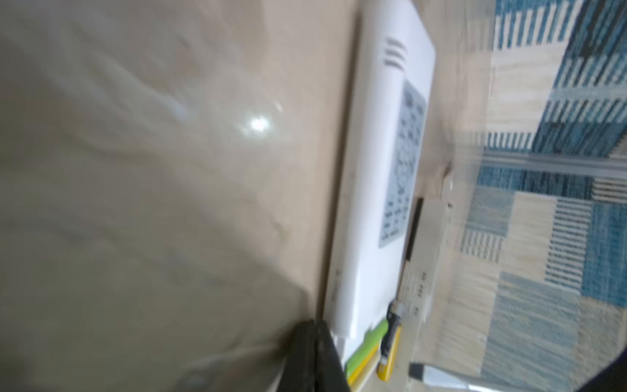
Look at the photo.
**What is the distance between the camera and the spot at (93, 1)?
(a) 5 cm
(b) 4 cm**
b

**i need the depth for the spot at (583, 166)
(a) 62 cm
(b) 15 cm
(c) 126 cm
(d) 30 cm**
a

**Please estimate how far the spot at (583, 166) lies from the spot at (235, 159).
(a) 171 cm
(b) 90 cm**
b

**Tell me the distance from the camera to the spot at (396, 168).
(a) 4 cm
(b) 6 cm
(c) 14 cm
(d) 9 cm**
d

